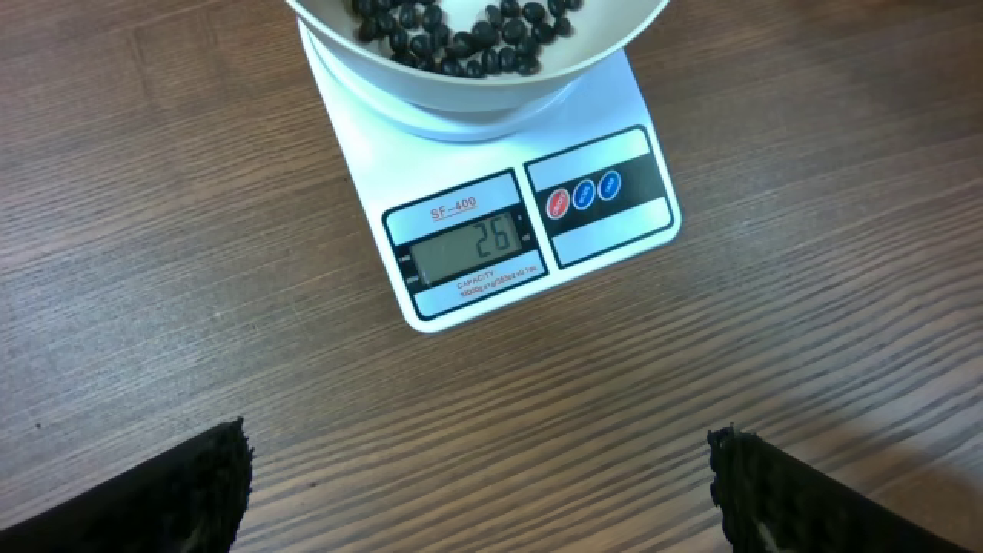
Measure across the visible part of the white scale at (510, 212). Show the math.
Actual size: about 14.9 cm
Edges: (355, 183), (635, 80)
Size in pixels = sqrt((635 - 355)^2 + (183 - 80)^2) = 298 px
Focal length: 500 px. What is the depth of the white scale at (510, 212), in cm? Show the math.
Distance from the camera = focal length * actual size / size in pixels = 500 * 14.9 / 298 = 25.0 cm
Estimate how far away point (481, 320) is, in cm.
25.8
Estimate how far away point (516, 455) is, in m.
0.256
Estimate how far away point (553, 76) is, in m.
0.164
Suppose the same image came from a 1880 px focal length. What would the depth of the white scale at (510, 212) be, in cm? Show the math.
Distance from the camera = focal length * actual size / size in pixels = 1880 * 14.9 / 298 = 94.0 cm
